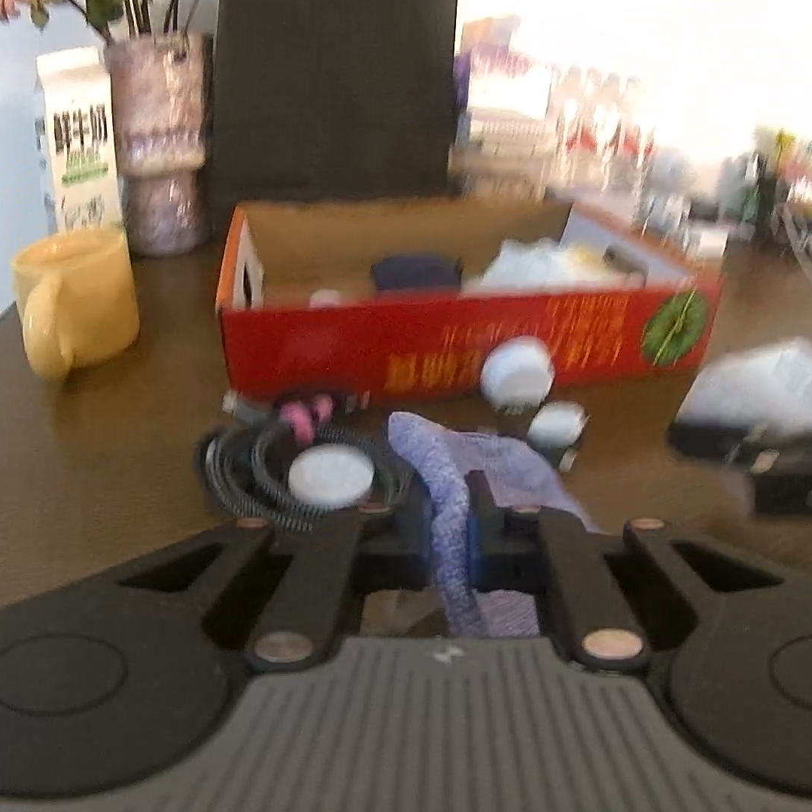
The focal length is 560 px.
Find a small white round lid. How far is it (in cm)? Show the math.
Pixel: (332, 476)
Opposite edges: (288, 477), (374, 477)
Apparent size = 374 - 288 = 86 px
Physical size ≈ 4.1 cm
Depth = focal length * physical size / apparent size = 560 * 4.1 / 86 = 26.7 cm
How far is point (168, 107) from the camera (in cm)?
48.8
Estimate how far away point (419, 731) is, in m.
0.045
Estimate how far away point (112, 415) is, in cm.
29.7
